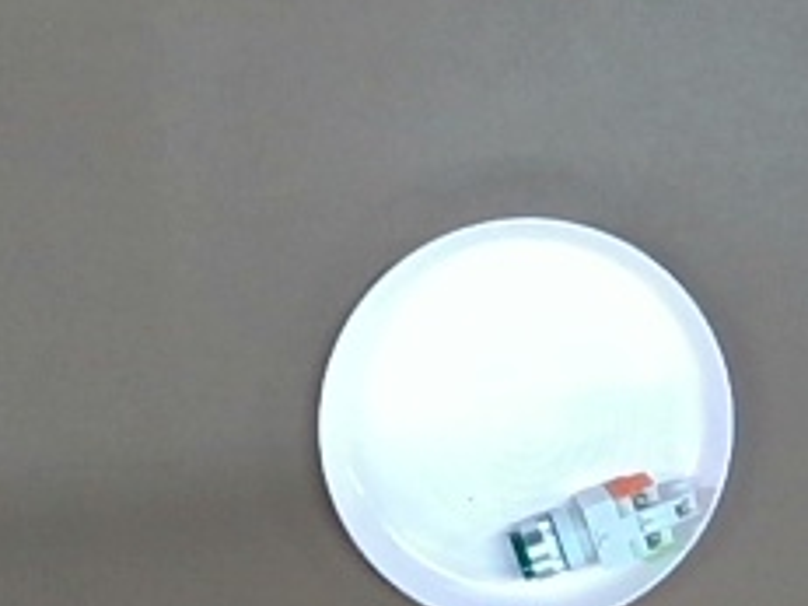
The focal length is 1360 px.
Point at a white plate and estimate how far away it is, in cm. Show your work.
Pixel: (526, 366)
Endpoints: (320, 423), (732, 423)
Span in the image = 732 - 320 = 412 px
Actual span ~ 18.5 cm
Depth = focal length * actual span / span in the image = 1360 * 18.5 / 412 = 61.1 cm
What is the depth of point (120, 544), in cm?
62.9
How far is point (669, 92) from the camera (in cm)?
60.3
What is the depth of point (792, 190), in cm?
60.8
